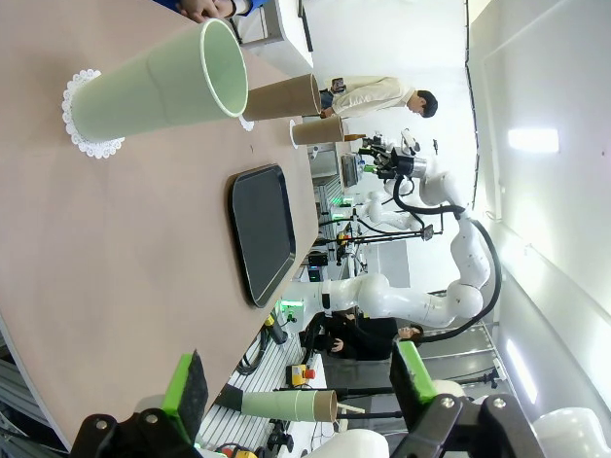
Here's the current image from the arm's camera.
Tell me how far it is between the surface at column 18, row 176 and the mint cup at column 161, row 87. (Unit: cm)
14.2 cm
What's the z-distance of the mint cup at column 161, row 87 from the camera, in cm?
24.3 cm
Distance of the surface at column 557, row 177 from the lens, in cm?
232.7 cm
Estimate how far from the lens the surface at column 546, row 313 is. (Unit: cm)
268.5 cm
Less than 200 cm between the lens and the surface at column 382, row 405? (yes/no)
no
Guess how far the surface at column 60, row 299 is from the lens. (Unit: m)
0.254 m
